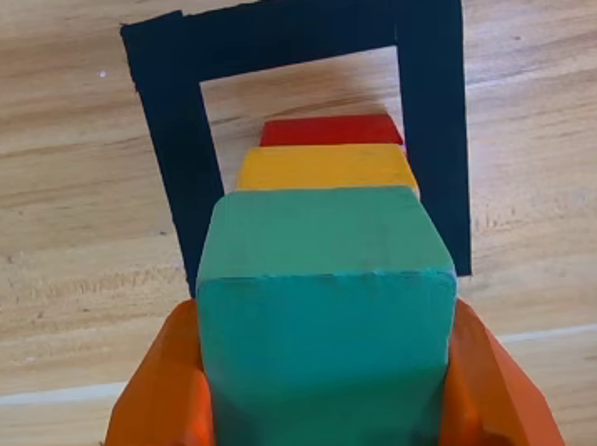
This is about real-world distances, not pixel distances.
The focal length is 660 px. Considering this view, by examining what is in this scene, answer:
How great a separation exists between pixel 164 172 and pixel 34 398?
11.5 centimetres

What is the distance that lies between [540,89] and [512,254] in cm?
5.7

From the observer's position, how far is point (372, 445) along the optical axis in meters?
0.12

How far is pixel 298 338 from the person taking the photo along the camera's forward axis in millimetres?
109

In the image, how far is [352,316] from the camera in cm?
10.8

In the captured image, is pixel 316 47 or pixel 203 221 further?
pixel 203 221

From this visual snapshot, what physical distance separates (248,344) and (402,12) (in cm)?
13.2

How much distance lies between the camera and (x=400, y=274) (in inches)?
4.17

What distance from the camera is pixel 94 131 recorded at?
218mm

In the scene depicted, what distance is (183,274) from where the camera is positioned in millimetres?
238

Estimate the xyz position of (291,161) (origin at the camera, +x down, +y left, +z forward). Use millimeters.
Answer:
(-15, 2, 160)

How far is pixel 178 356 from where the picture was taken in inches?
4.54

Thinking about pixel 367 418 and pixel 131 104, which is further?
pixel 131 104

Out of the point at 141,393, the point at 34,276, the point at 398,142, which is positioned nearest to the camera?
the point at 141,393

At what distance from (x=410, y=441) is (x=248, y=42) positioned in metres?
0.14

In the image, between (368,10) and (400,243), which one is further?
(368,10)

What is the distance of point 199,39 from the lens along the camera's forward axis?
0.679ft

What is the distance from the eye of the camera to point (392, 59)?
0.21 metres

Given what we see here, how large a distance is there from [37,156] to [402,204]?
0.474ft

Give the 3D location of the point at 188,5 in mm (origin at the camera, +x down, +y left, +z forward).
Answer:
(-65, 33, 203)

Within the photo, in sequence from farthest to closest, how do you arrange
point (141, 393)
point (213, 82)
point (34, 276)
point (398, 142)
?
point (34, 276) > point (213, 82) > point (398, 142) > point (141, 393)

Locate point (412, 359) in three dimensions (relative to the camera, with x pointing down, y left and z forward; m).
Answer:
(0.024, -0.019, 0.112)

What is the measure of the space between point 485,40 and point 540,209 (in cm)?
6.1
